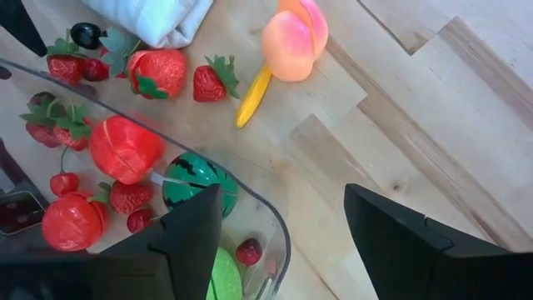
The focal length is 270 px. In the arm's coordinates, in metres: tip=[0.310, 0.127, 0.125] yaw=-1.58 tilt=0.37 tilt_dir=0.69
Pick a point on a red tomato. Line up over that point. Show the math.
Red tomato: pixel (126, 145)
Spot straight below the gripper: (314, 158)
Offset right in the picture ≈ -0.139 m
Offset up in the picture ≈ 0.013 m
Picture right, in the arm's axes = (cos(yaw), sin(yaw)) = (cos(-1.58), sin(-1.58)) = (-0.009, -1.000)
Picture up, in the arm's axes = (-sin(yaw), cos(yaw)) = (1.000, -0.009)
Move = offset right * picture right + offset up * picture up = -0.139 * (-0.009, -1.000) + 0.013 * (1.000, -0.009) = (0.014, 0.139) m
New position = tip + move = (0.310, 0.127) + (0.014, 0.139) = (0.324, 0.266) m
Distance to move = sqrt(0.014^2 + 0.139^2) = 0.140 m
Lined up already (within 0.02 m)? 0.140 >= 0.02, so no
